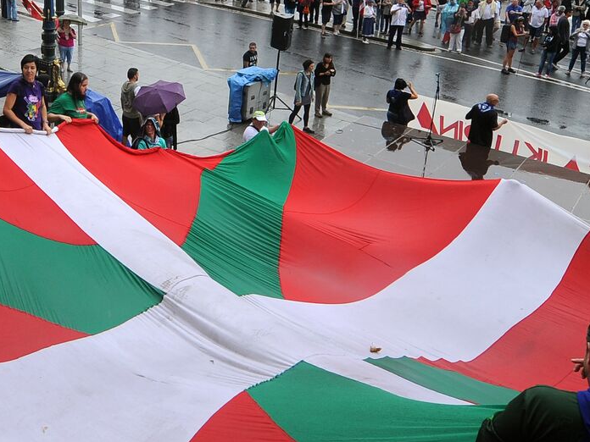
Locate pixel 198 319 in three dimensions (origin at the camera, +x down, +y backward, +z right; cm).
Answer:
(58, -519, -57)

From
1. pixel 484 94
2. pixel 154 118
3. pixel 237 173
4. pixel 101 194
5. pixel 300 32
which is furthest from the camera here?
pixel 300 32

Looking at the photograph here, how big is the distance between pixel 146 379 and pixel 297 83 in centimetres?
1311

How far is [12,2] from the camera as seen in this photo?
23978 millimetres

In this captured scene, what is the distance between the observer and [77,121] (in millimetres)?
7535

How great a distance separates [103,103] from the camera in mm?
11333

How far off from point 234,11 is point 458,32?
7910mm

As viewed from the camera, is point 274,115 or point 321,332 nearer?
point 321,332

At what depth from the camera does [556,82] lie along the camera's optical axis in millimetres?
23891

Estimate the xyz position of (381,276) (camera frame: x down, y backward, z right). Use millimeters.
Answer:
(403, -6689, 600)

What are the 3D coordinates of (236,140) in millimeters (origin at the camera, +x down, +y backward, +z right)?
(-1489, -16473, -1118)

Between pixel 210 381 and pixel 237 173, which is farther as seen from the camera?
pixel 237 173

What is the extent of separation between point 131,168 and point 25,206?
1435 millimetres

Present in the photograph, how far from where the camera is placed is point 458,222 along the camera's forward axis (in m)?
7.38

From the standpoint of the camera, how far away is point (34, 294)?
4980 millimetres

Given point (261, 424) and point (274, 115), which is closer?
point (261, 424)

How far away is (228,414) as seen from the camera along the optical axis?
172 inches

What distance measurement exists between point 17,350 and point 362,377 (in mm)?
1825

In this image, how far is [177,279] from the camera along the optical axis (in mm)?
5559

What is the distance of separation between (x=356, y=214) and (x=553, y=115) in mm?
14086

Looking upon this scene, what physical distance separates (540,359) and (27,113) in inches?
226

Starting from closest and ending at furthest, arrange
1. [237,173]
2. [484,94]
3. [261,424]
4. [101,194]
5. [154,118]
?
1. [261,424]
2. [101,194]
3. [237,173]
4. [154,118]
5. [484,94]

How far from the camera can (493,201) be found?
24.3ft
